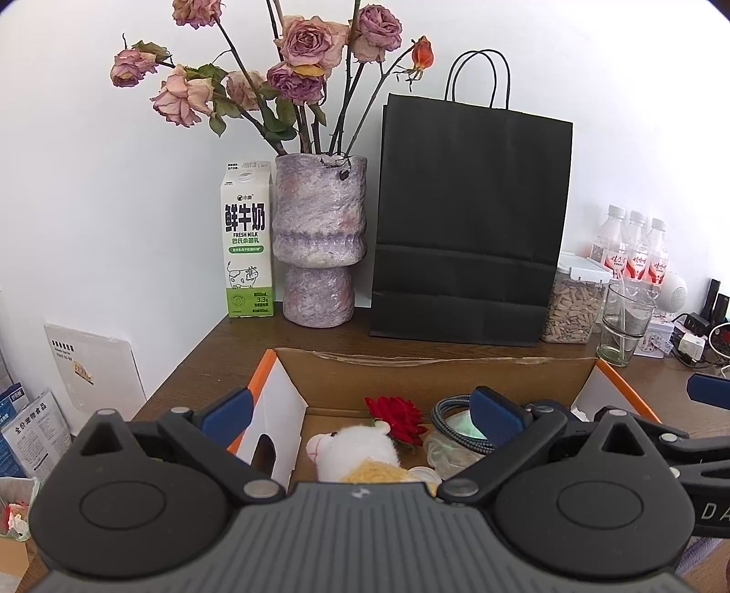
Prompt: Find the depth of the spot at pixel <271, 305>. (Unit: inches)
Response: 20.4 inches

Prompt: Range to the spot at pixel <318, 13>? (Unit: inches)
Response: 16.0 inches

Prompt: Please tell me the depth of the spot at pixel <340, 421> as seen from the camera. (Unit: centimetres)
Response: 31.1 centimetres

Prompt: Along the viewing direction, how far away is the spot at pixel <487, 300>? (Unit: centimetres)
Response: 45.5 centimetres

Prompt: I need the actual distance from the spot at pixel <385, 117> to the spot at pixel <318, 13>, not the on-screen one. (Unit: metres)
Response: 0.265 metres

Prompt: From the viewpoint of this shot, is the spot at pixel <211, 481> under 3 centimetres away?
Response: No

